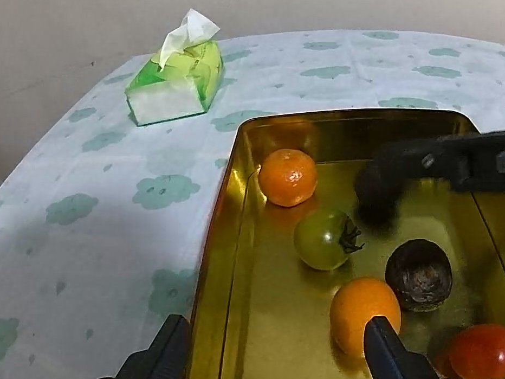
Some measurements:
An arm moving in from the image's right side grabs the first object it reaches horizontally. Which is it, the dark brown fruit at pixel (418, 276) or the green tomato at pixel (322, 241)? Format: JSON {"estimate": "the dark brown fruit"}
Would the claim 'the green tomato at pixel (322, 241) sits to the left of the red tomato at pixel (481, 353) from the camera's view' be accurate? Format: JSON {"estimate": "yes"}
